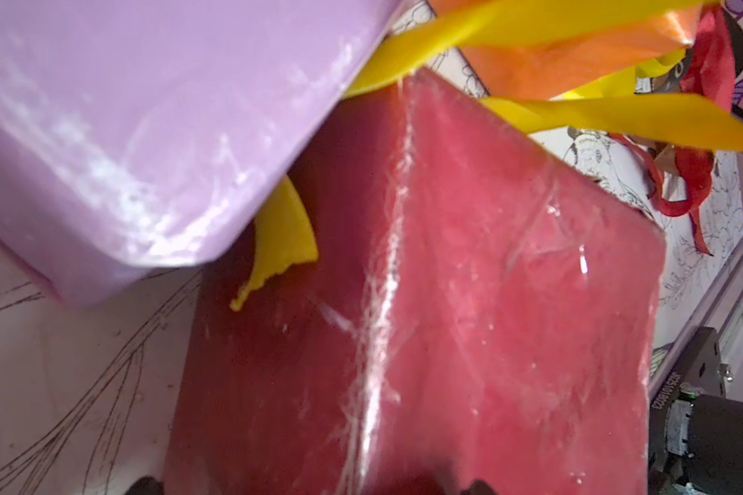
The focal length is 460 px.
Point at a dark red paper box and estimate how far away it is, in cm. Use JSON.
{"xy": [443, 358], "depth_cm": 9.0}
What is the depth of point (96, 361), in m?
0.124
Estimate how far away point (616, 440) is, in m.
0.134
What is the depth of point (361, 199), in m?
0.086
